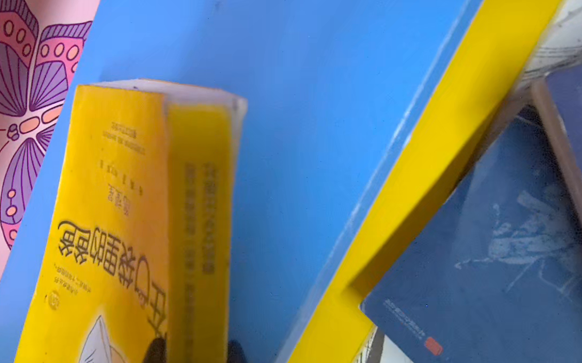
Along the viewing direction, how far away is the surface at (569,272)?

19.8 cm or so.

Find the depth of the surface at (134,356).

12.2 cm.

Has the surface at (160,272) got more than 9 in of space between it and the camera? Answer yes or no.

no

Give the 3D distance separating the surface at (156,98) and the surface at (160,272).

About 5.8 cm, straight-line.

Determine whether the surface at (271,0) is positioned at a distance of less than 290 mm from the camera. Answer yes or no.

yes

